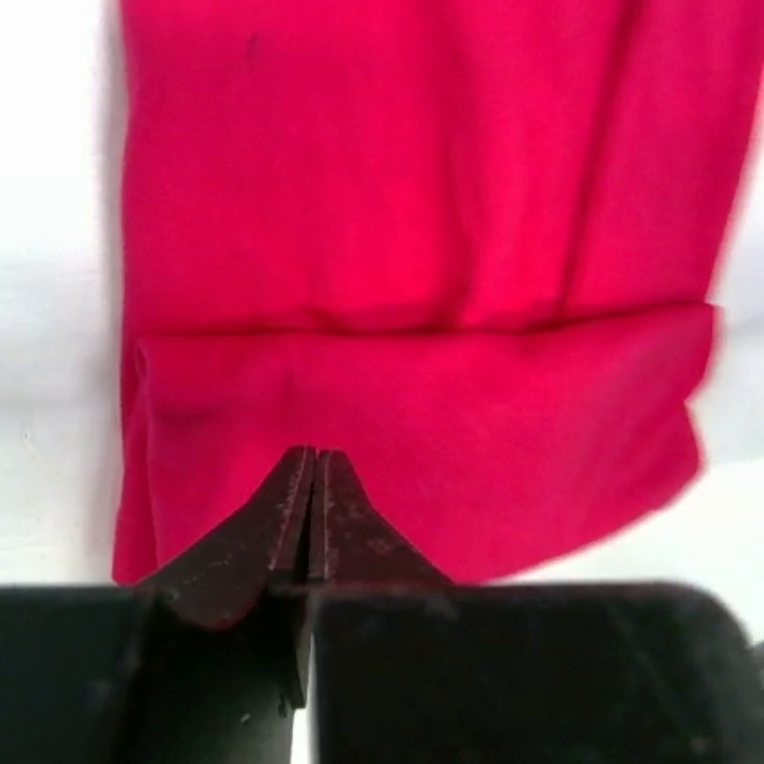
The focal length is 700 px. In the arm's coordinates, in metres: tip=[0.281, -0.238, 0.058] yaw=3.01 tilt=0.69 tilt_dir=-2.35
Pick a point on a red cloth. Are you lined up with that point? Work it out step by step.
Red cloth: at (432, 177)
Going straight down, the gripper lands at: (264, 411)
Error right in the image ≈ 0.053 m
Error up in the image ≈ 0.054 m
Image right, in the arm's axes = (cos(yaw), sin(yaw)) = (cos(3.01), sin(3.01)) = (-0.991, 0.131)
Image up, in the arm's axes = (-sin(yaw), cos(yaw)) = (-0.131, -0.991)
Move = error right × image right + error up × image up = 0.053 × (-0.991, 0.131) + 0.054 × (-0.131, -0.991) = (-0.060, -0.047) m
New position = tip + move = (0.281, -0.238) + (-0.060, -0.047) = (0.221, -0.285) m
Distance to move = √((-0.060)² + (-0.047)²) = 0.076 m
Lined up (within 0.02 m)? 0.076 ≥ 0.02, so no
